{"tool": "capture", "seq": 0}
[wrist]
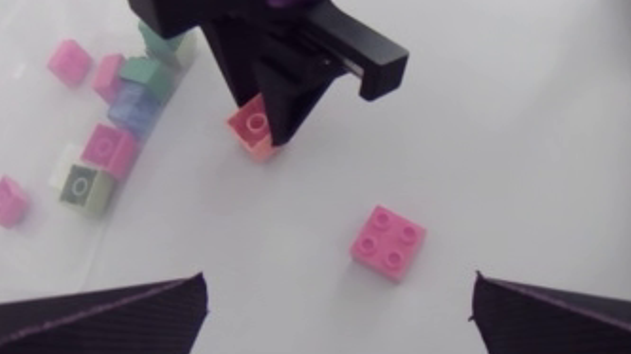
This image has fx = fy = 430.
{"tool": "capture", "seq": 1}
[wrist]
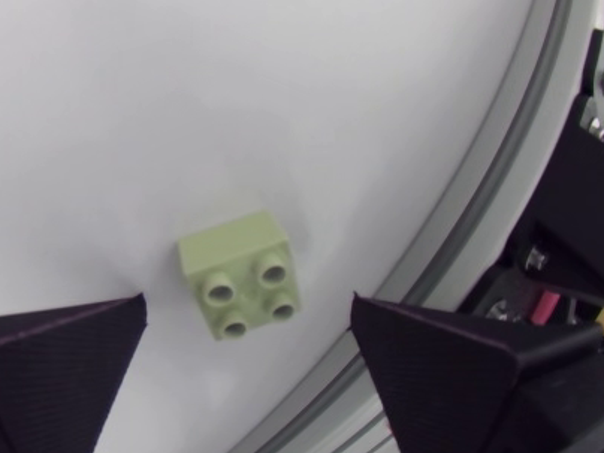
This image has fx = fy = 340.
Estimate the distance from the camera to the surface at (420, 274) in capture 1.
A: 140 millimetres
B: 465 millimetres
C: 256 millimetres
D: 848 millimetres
A
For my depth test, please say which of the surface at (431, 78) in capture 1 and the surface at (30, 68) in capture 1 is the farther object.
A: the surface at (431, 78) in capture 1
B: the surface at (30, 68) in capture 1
A
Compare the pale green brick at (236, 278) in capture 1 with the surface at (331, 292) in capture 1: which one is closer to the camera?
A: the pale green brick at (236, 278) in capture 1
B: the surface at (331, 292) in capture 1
A
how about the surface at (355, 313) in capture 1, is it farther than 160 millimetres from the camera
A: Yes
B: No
B
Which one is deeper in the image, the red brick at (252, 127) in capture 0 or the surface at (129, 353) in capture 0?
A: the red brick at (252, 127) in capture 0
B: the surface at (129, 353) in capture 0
A
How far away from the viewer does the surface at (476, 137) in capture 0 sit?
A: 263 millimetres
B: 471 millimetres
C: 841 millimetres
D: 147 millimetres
A
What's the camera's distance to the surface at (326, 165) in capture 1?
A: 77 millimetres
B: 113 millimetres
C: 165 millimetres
B
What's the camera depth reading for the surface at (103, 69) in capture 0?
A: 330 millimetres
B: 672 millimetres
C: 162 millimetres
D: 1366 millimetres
A
